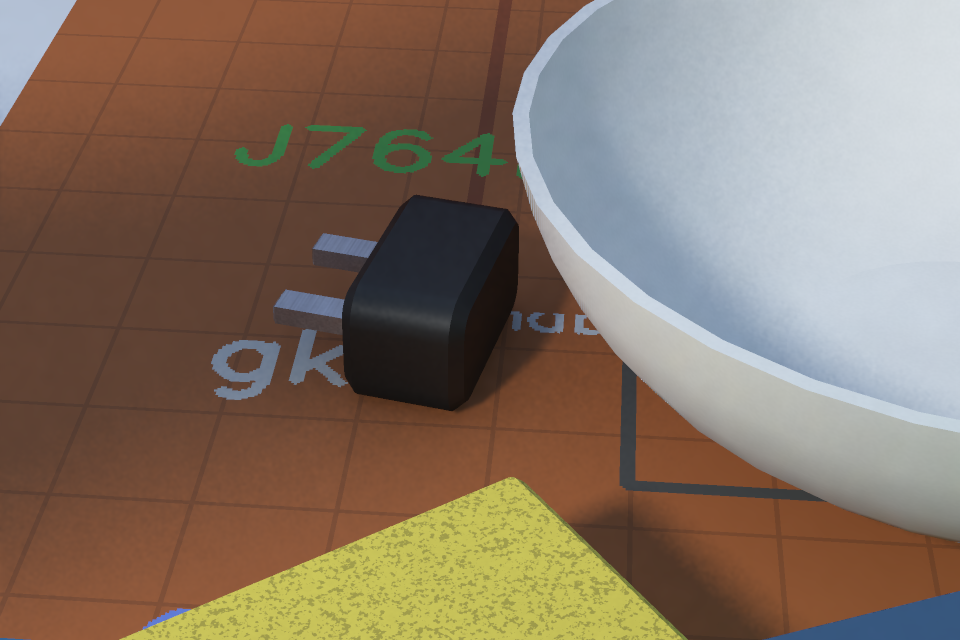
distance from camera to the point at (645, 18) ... 0.387 metres
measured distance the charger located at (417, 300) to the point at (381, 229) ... 0.070 metres
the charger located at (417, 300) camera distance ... 0.343 metres
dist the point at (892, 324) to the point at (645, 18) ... 0.082 metres
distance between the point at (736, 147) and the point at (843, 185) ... 0.026 metres
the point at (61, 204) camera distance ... 0.418 metres
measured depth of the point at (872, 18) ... 0.412 metres
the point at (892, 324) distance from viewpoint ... 0.375 metres
